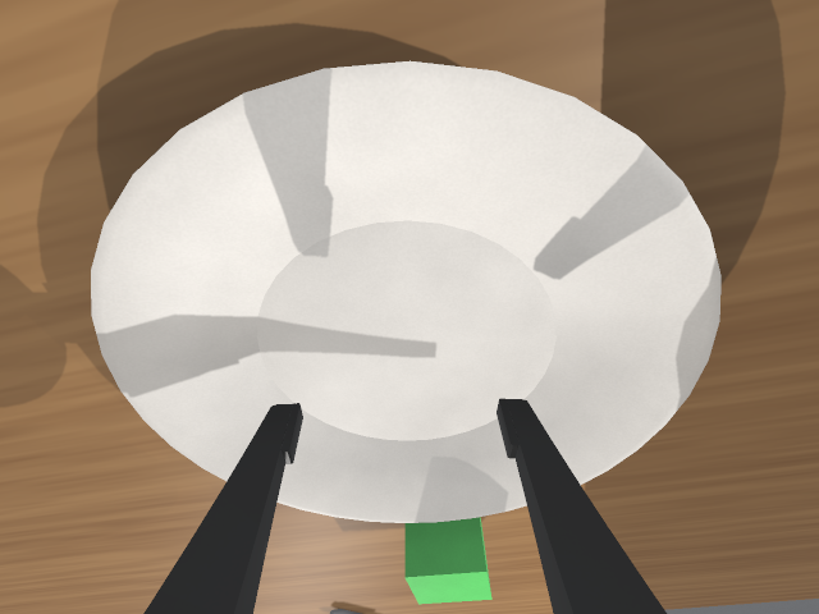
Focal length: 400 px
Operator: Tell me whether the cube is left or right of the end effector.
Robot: right
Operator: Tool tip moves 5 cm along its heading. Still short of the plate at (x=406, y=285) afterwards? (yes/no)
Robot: no
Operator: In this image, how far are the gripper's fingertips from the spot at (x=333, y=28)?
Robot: ~10.1 cm
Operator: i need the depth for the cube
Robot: ~18.6 cm
